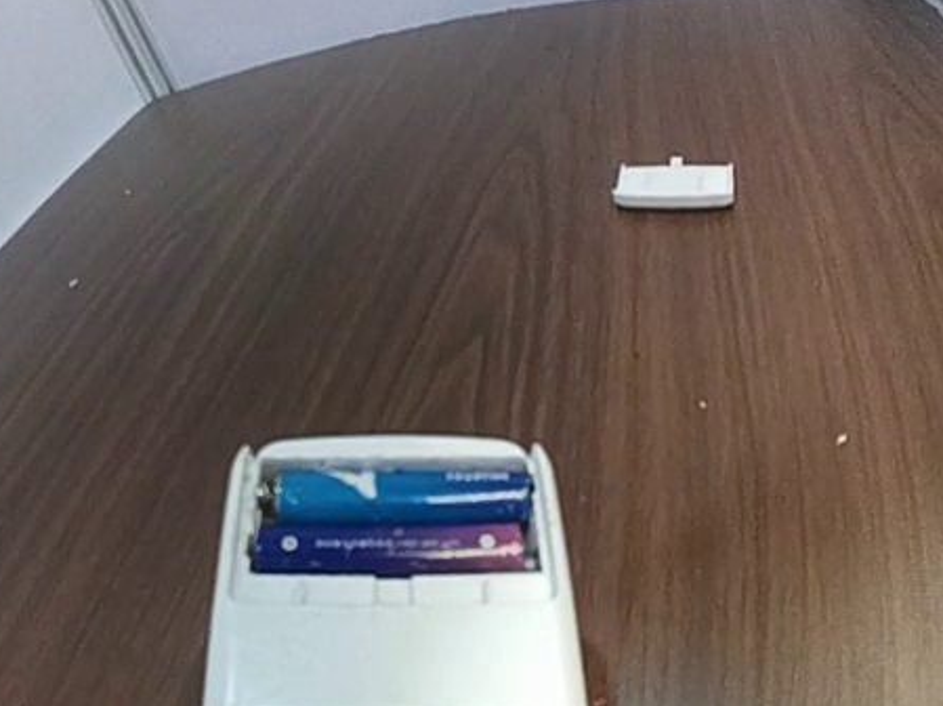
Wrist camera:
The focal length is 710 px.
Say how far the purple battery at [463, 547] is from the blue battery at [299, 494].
0.027 meters.
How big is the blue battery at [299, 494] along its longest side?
0.044 meters.
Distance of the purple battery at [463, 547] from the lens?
0.107 meters.
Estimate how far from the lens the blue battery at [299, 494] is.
0.113 meters.
